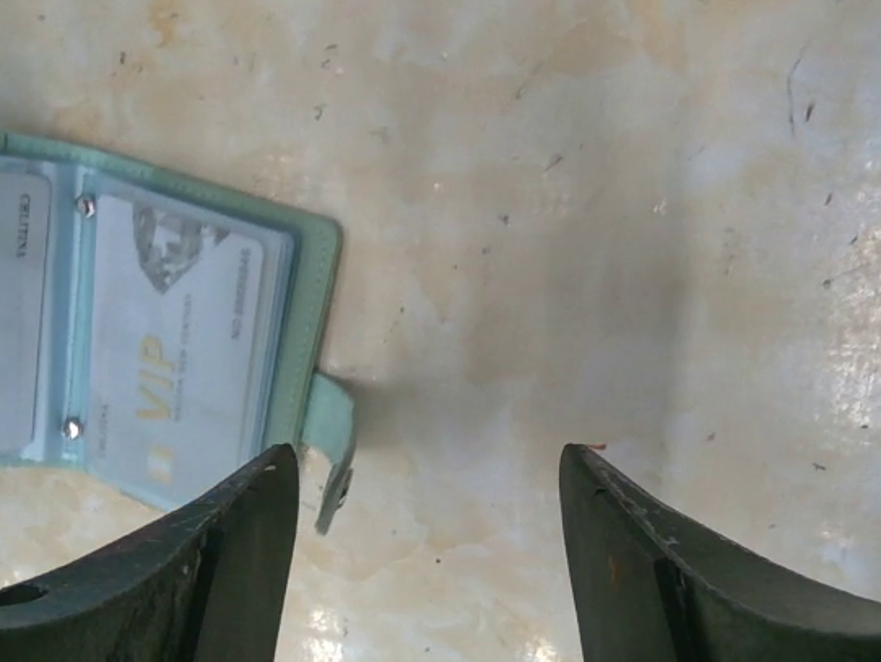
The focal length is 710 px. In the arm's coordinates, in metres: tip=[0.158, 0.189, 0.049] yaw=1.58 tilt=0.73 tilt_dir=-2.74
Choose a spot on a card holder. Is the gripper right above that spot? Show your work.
Card holder: at (43, 306)
Where the gripper would land: (478, 410)
Gap right in the picture ≈ -0.130 m
Gap up in the picture ≈ 0.023 m
Picture right, in the arm's axes = (cos(yaw), sin(yaw)) = (cos(1.58), sin(1.58)) = (-0.009, 1.000)
Picture up, in the arm's axes = (-sin(yaw), cos(yaw)) = (-1.000, -0.009)
Move = gap right × picture right + gap up × picture up = -0.130 × (-0.009, 1.000) + 0.023 × (-1.000, -0.009) = (-0.022, -0.130) m
Target = tip + move = (0.158, 0.189) + (-0.022, -0.130) = (0.136, 0.059) m
Length of the move = √((-0.022)² + (-0.130)²) = 0.132 m
Lined up (within 0.02 m)? 0.132 ≥ 0.02, so no
